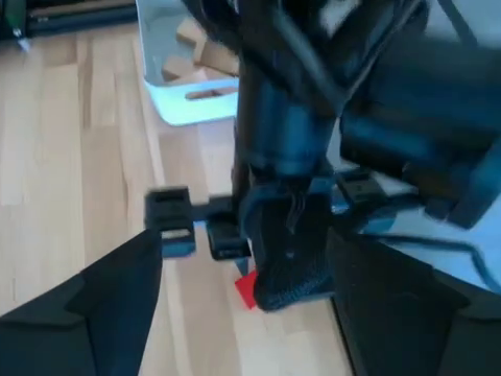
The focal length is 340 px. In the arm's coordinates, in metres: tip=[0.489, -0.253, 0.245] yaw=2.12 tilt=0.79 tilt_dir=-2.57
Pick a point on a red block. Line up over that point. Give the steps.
Red block: pixel (244, 283)
Where the gripper would land: (231, 310)
Error right in the picture ≈ 0.014 m
Error up in the picture ≈ 0.025 m
Picture right, in the arm's axes = (cos(yaw), sin(yaw)) = (cos(2.12), sin(2.12)) = (-0.522, 0.853)
Picture up, in the arm's axes = (-sin(yaw), cos(yaw)) = (-0.853, -0.522)
Move = error right × picture right + error up × picture up = 0.014 × (-0.522, 0.853) + 0.025 × (-0.853, -0.522) = (-0.029, -0.001) m
Target = tip + move = (0.489, -0.253) + (-0.029, -0.001) = (0.460, -0.254) m
Distance to move = √((-0.029)² + (-0.001)²) = 0.029 m
Lined up before moving (within 0.02 m)? 0.029 ≥ 0.02, so no
